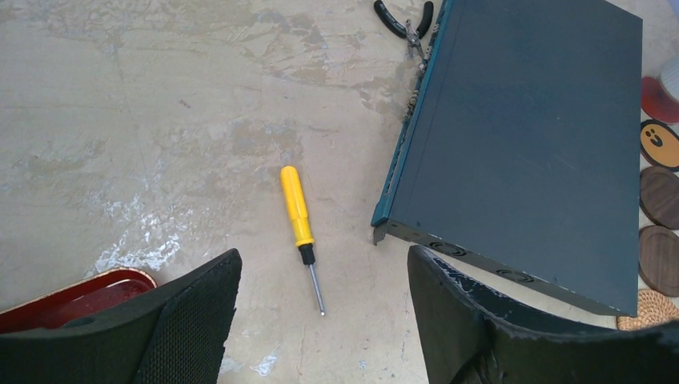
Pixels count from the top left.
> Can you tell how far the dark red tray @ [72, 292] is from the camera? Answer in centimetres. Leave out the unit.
27.2
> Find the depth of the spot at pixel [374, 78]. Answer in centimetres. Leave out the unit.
41.7
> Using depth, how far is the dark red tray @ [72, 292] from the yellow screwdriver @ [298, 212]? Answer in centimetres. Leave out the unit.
19.3
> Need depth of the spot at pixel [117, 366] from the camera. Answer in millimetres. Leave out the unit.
64
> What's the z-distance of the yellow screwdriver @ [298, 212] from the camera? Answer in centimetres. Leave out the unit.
33.2
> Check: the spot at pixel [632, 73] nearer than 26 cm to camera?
no
